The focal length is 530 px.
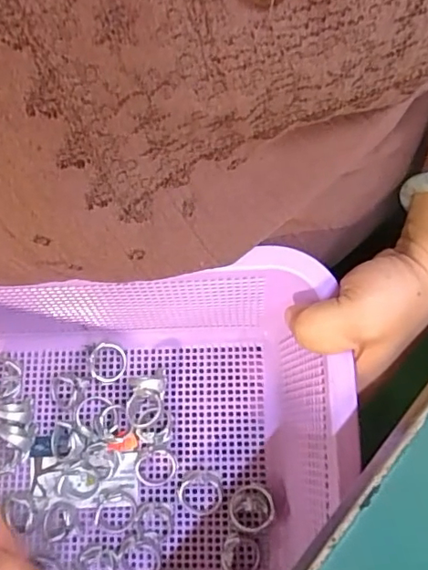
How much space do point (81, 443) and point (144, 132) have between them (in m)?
0.226

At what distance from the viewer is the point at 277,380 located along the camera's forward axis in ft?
1.074

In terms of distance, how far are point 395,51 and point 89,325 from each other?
0.238 metres

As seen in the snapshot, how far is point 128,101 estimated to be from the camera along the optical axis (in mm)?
146

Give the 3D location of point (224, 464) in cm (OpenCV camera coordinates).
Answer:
(0.7, 10.9, 32.3)

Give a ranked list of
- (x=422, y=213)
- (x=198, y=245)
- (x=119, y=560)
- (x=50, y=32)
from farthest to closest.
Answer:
(x=119, y=560) → (x=422, y=213) → (x=198, y=245) → (x=50, y=32)

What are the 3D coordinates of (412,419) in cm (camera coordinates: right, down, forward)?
(7.6, 5.1, 20.0)

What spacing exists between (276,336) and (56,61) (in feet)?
0.778

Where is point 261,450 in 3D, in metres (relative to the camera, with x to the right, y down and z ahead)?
(0.029, 0.100, 0.323)

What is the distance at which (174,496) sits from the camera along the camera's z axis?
1.049 feet

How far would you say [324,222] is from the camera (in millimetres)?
286

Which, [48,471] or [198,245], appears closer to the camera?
[198,245]

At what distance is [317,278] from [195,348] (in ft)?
0.360

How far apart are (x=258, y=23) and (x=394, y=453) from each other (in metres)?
0.154

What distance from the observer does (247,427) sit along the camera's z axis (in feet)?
1.076

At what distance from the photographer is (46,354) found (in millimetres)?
348

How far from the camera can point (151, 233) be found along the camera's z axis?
196mm

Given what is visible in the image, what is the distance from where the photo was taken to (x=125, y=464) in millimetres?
327

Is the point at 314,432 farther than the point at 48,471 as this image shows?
No

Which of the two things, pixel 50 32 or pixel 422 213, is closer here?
pixel 50 32

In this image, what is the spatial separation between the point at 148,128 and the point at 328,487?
185 millimetres

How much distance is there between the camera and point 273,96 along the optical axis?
164 mm

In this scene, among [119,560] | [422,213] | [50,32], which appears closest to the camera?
[50,32]
